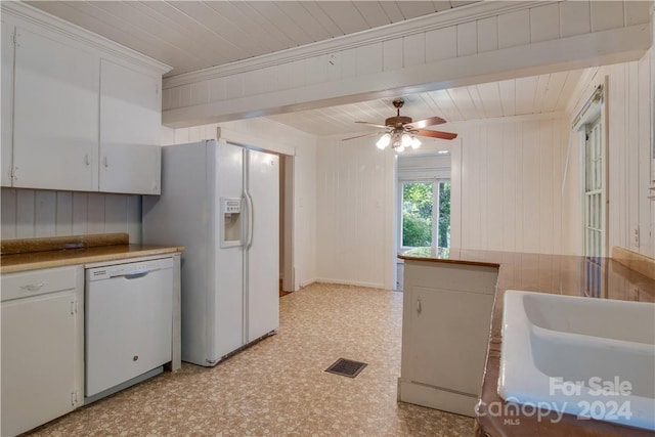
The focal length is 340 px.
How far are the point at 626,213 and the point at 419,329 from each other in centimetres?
130

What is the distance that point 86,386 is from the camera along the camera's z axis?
2018mm

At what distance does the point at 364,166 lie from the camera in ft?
17.1

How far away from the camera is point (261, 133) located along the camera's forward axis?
4.29 metres

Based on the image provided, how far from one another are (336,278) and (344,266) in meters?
0.25

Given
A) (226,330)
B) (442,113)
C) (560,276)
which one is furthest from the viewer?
(442,113)

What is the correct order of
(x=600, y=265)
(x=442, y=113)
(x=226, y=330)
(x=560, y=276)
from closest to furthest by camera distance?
(x=560, y=276) → (x=600, y=265) → (x=226, y=330) → (x=442, y=113)

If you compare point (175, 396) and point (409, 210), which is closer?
point (175, 396)

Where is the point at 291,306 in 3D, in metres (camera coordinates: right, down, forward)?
(-0.45, 1.09, 4.21)

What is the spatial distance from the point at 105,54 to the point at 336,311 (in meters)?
3.23

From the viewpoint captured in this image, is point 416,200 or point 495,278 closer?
point 495,278

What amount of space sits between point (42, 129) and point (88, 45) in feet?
2.22

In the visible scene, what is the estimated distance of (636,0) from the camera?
1.61 meters

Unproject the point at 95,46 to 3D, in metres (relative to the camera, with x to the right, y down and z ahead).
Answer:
(-1.61, -1.19, 2.35)

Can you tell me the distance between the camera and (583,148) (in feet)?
10.7

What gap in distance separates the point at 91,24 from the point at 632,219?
3.35 meters

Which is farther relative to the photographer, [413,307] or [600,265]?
[413,307]

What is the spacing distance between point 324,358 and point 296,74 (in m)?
2.20

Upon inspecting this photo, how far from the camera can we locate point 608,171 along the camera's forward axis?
221 cm

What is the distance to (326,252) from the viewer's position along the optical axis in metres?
5.52

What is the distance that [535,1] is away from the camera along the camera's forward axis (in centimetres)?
179

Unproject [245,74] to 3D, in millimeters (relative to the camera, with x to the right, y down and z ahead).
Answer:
(-647, -1132, 2666)

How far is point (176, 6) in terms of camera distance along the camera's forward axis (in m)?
1.96
